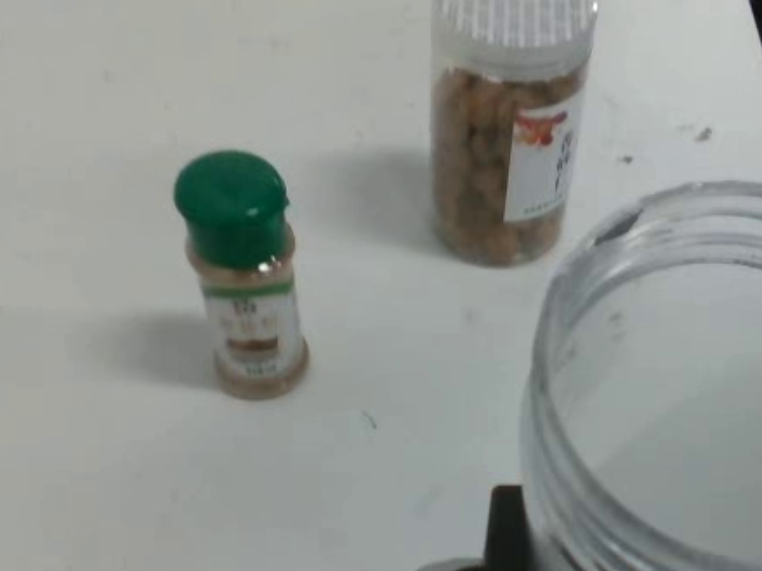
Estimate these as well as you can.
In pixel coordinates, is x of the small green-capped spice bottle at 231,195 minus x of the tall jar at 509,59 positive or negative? Negative
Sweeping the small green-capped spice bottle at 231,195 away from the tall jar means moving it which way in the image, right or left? Left
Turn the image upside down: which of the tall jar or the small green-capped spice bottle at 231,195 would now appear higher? The small green-capped spice bottle
